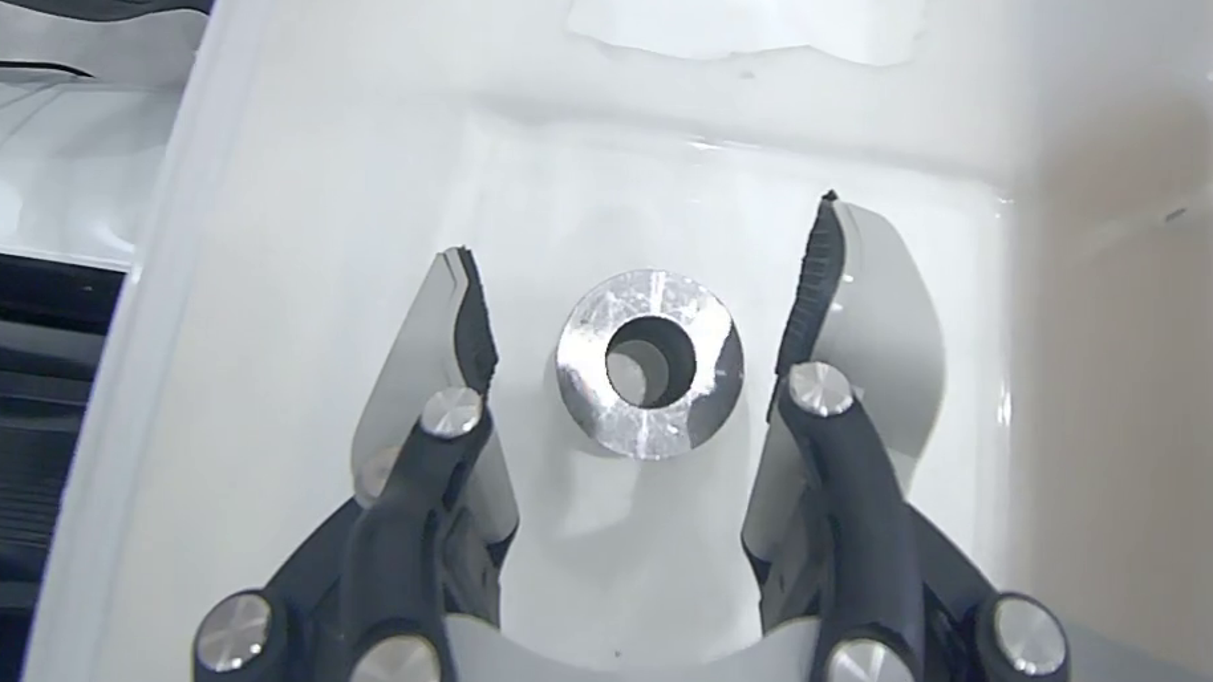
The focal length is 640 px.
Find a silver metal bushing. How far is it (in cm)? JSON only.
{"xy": [650, 350], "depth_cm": 13.9}
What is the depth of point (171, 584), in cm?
8.8
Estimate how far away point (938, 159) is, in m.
0.194
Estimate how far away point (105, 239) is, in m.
0.395
